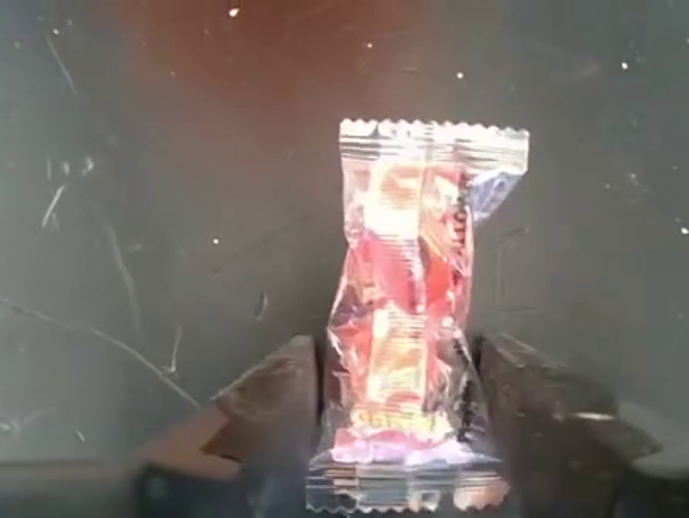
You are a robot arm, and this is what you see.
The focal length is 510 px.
Prompt: how far the candy at (413, 313) from gripper fingers
Report lengths in centimeters.
Response: The gap is 1.4 cm.

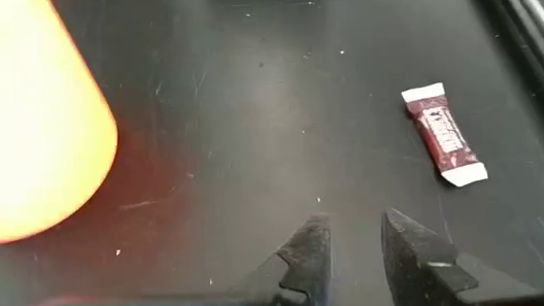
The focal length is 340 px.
Prompt: how far the small brown sweet at (443, 134) from gripper fingers
Report lengths in centimeters.
Response: The gap is 14.8 cm.

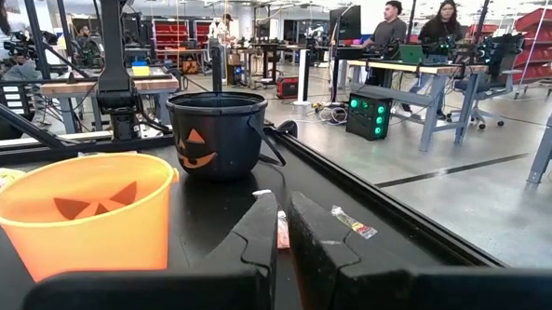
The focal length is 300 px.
Prompt: how far the black cup at (217, 132) from gripper fingers
Report lengths in centimeters.
Response: The gap is 37.3 cm.

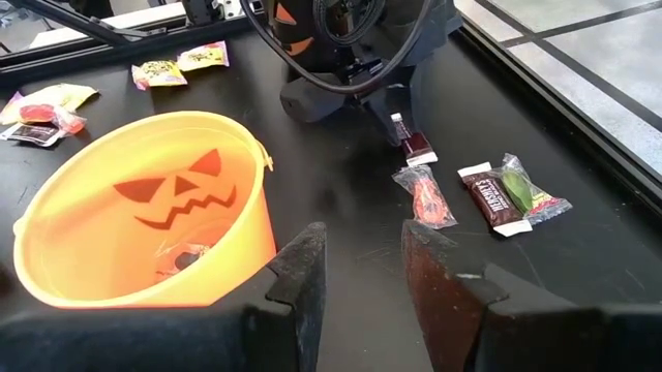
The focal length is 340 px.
Prompt: how far the orange cup at (146, 218) from gripper fingers
Report lengths in centimeters.
Response: The gap is 24.2 cm.

